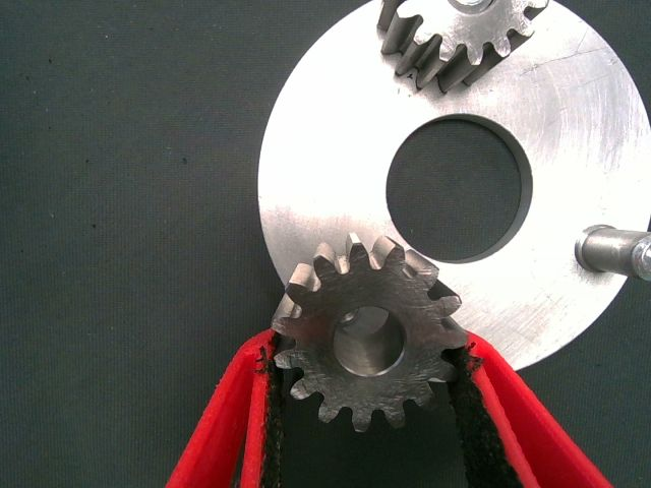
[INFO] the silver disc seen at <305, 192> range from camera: 131 millimetres
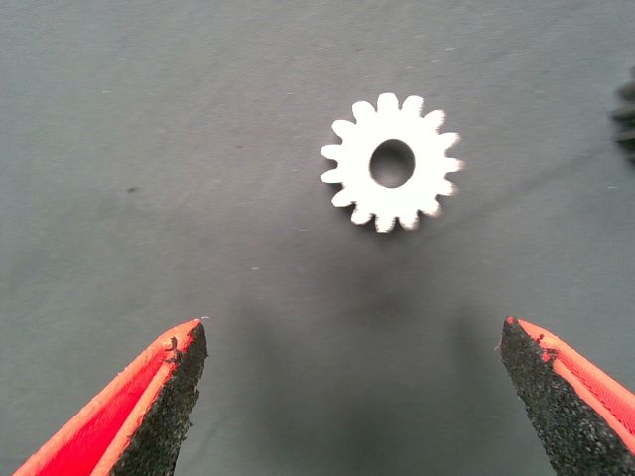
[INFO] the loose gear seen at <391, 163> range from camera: 138 millimetres
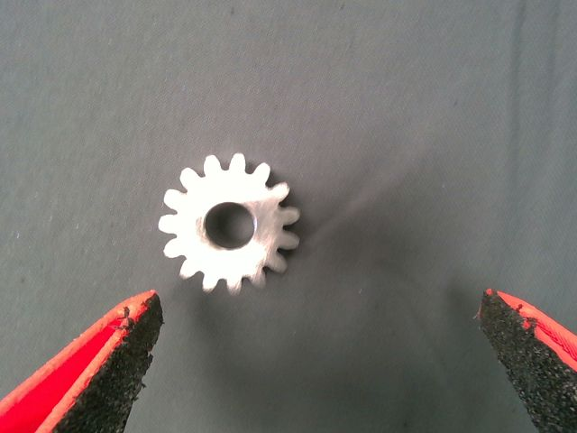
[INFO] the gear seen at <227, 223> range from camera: 126 millimetres
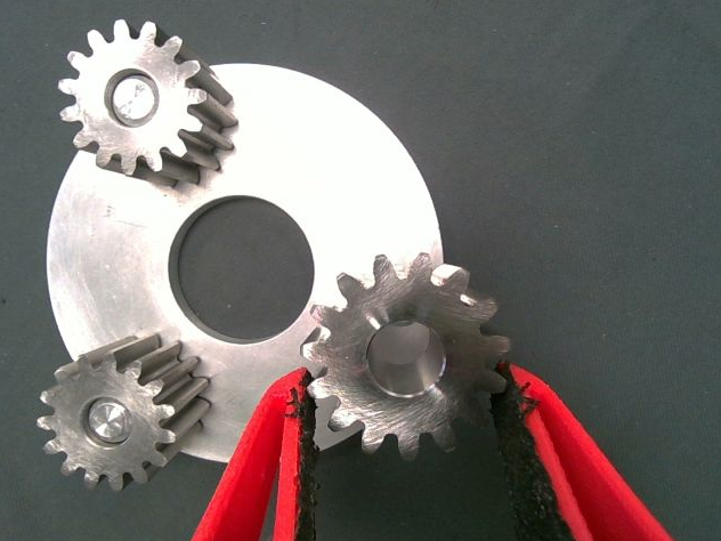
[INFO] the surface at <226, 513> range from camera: 63 millimetres
